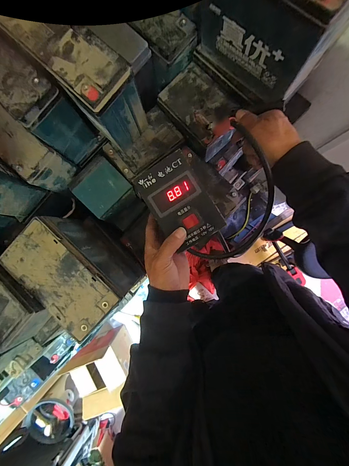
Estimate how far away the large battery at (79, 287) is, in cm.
49.2
